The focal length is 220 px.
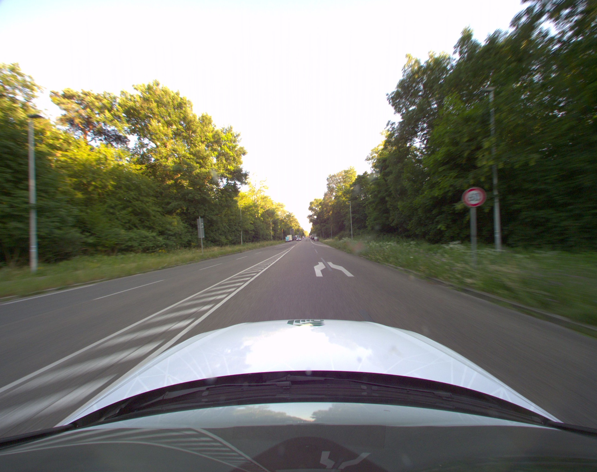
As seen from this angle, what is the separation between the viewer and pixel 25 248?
50.4 ft

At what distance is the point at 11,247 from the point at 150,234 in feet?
28.7

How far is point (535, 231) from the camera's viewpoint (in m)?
10.3

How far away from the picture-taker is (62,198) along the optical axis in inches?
540

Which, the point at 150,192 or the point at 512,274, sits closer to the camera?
the point at 512,274

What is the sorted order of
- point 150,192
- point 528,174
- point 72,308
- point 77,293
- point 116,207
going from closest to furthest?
1. point 72,308
2. point 77,293
3. point 528,174
4. point 116,207
5. point 150,192

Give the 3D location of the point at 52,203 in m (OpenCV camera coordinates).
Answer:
(-15.20, -1.89, 13.58)

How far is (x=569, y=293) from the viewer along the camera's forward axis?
409cm

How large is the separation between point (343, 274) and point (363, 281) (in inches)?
62.7

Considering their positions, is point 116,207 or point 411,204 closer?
point 411,204

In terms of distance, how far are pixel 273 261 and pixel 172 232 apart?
53.5 ft

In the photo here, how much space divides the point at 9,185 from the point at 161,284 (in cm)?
1208

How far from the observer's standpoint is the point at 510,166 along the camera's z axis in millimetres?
10080

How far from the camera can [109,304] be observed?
240 inches

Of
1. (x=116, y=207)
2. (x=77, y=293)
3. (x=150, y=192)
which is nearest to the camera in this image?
(x=77, y=293)

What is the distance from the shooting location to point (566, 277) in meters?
4.49

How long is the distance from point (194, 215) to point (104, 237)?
12236mm

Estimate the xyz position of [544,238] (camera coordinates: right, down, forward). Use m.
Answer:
(10.89, 0.18, 10.05)

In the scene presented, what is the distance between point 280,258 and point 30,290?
1232cm

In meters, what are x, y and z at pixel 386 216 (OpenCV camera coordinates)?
(10.75, -2.25, 28.68)

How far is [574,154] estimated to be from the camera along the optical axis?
9.71 meters

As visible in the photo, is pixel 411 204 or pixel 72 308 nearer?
pixel 72 308

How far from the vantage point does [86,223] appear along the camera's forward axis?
1942 centimetres
